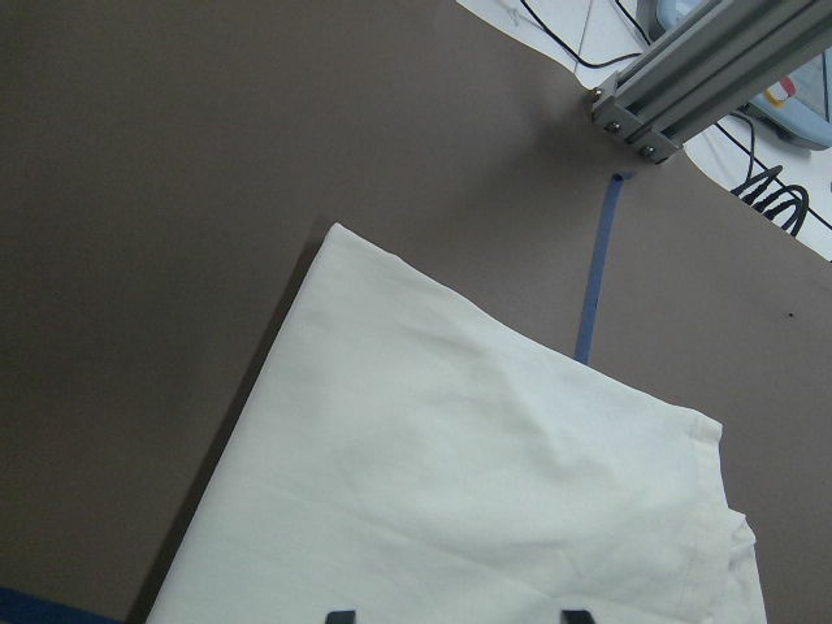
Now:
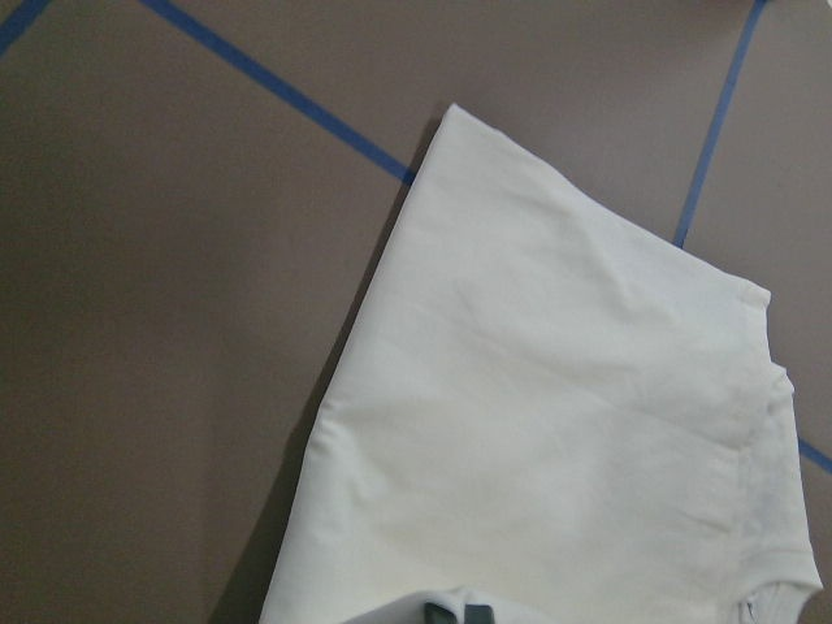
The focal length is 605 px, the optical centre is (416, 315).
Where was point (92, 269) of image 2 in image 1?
out of view
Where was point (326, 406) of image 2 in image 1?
out of view
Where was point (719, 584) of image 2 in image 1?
out of view
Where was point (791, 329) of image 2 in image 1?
out of view
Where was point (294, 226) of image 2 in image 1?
out of view
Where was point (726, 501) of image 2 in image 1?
out of view
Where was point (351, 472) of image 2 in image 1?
out of view
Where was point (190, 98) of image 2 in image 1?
out of view
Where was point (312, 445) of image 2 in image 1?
out of view
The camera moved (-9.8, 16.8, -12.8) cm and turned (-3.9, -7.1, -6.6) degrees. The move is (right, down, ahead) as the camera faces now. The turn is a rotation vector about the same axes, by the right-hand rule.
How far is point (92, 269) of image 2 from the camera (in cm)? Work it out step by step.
In image 1: out of view, so can't triangulate
Depth ≈ 29.1 cm
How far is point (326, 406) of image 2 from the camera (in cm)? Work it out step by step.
In image 1: out of view, so can't triangulate
Depth ≈ 31.9 cm
